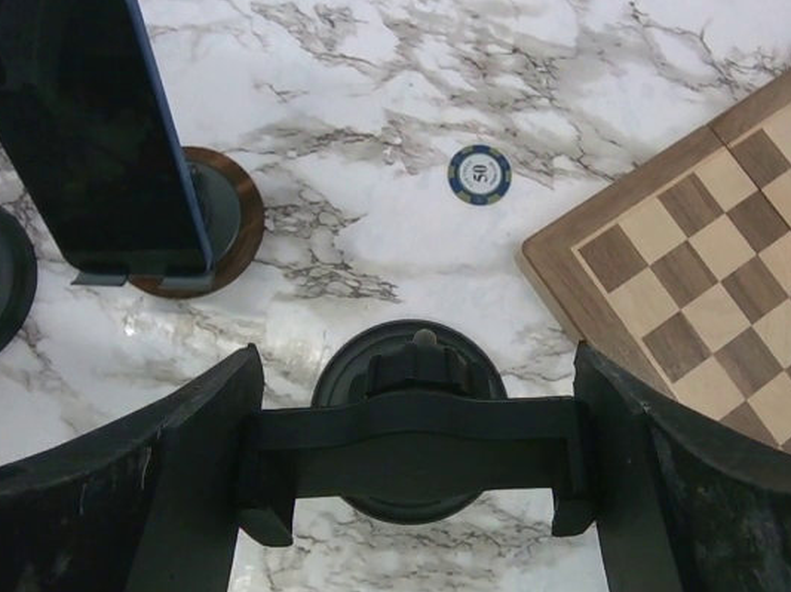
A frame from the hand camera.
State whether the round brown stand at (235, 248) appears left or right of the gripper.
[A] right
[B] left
B
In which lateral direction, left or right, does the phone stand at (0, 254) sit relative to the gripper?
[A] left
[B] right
A
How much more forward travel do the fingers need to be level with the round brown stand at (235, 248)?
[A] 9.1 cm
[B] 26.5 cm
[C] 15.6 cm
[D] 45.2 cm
C
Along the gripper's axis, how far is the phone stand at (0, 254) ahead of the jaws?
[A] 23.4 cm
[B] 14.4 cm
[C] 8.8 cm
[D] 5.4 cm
B
